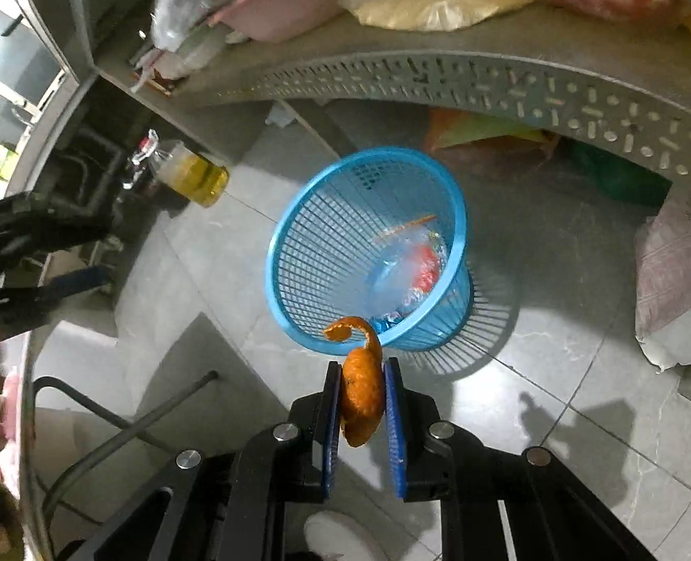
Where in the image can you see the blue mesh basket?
(312, 242)

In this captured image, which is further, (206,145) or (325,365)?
(206,145)

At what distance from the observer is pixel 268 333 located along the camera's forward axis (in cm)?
67.9

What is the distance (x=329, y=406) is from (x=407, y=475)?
0.108 ft

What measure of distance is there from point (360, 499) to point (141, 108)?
1.646 metres

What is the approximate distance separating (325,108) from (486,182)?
578mm

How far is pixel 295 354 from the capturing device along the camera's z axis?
61.5cm

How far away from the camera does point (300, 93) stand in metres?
0.331

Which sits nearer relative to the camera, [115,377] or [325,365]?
[325,365]

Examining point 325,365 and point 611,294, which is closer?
point 611,294

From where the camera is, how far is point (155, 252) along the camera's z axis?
4.180 ft

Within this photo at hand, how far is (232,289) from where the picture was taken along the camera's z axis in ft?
2.664

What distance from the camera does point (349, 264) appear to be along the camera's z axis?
0.507 metres

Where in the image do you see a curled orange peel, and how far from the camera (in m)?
(361, 392), 0.102 m

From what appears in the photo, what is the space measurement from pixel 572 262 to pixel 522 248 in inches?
3.32

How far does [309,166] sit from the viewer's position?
0.806 metres

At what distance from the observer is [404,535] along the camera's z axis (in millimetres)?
370

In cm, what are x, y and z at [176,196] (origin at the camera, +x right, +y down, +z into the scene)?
(-69.1, -34.5, 113.9)

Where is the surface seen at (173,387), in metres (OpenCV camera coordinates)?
(-0.539, 0.323, 0.846)
